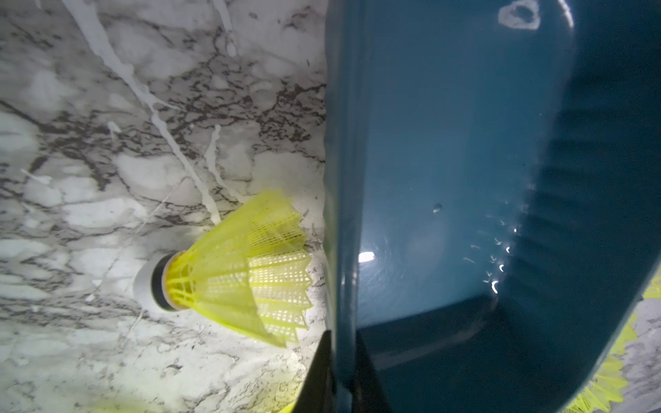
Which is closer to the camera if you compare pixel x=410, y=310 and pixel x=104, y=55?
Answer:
Pixel x=104, y=55
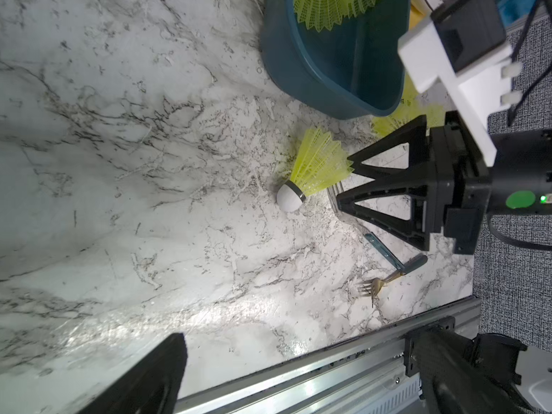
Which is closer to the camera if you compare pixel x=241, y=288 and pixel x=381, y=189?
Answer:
Pixel x=381, y=189
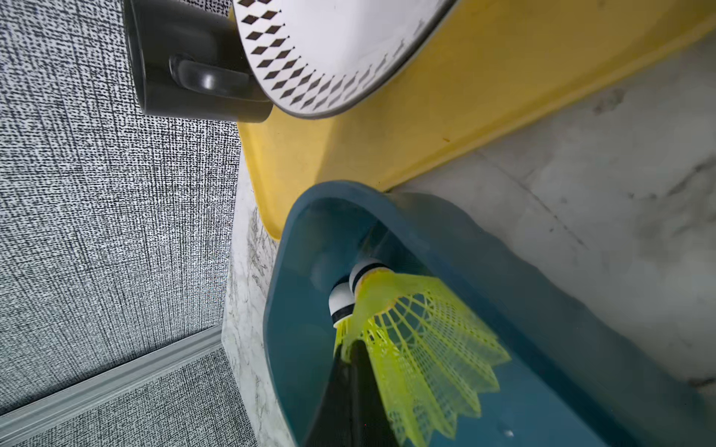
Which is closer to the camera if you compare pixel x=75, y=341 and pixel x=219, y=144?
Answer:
Pixel x=219, y=144
